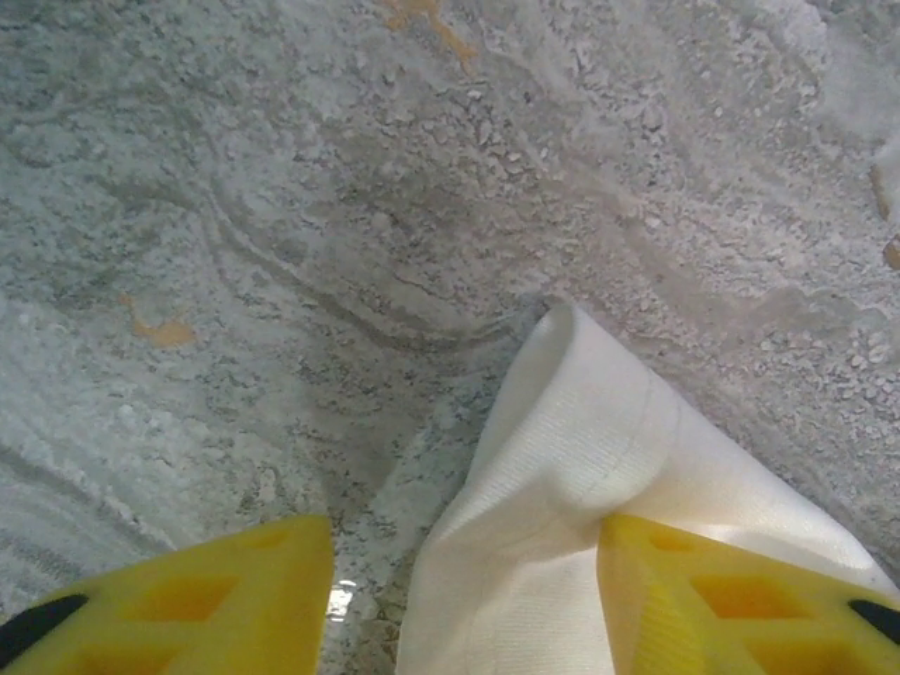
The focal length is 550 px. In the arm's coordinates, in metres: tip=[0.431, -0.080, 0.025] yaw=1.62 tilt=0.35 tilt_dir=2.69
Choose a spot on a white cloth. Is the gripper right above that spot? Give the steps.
White cloth: pixel (563, 478)
Spot straight below the gripper: (464, 545)
Gap right in the picture ≈ 0.015 m
Gap up in the picture ≈ 0.013 m
Picture right, in the arm's axes = (cos(yaw), sin(yaw)) = (cos(1.62), sin(1.62)) = (-0.049, 0.999)
Picture up, in the arm's axes = (-sin(yaw), cos(yaw)) = (-0.999, -0.049)
Move = gap right * picture right + gap up * picture up = 0.015 * (-0.049, 0.999) + 0.013 * (-0.999, -0.049) = (-0.014, 0.014) m
New position = tip + move = (0.431, -0.080) + (-0.014, 0.014) = (0.417, -0.066) m
Length of the move = sqrt((-0.014)^2 + 0.014^2) = 0.01980 m
Lined up (within 0.02 m)? 0.01980 < 0.02, so yes
